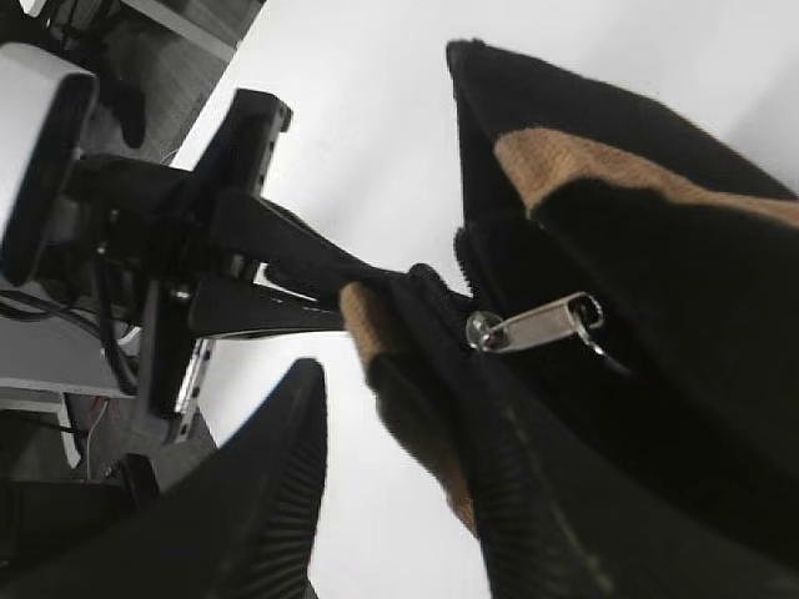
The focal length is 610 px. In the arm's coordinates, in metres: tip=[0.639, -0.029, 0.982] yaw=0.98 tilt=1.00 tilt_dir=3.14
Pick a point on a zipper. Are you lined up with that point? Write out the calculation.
Zipper: pixel (531, 327)
Going straight down, the gripper lands at: (448, 414)
Gap right in the picture ≈ 0.020 m
Gap up in the picture ≈ 0.017 m
Picture right, in the arm's axes = (cos(yaw), sin(yaw)) = (cos(0.98), sin(0.98)) = (0.557, 0.830)
Picture up, in the arm's axes = (-sin(yaw), cos(yaw)) = (-0.830, 0.557)
Move = gap right · picture right + gap up · picture up = 0.020 · (0.557, 0.830) + 0.017 · (-0.830, 0.557) = (-0.003, 0.026) m
New position = tip + move = (0.639, -0.029) + (-0.003, 0.026) = (0.636, -0.003) m
Length of the move = √((-0.003)² + 0.026²) = 0.026 m
Lined up (within 0.02 m)? 0.026 ≥ 0.02, so no
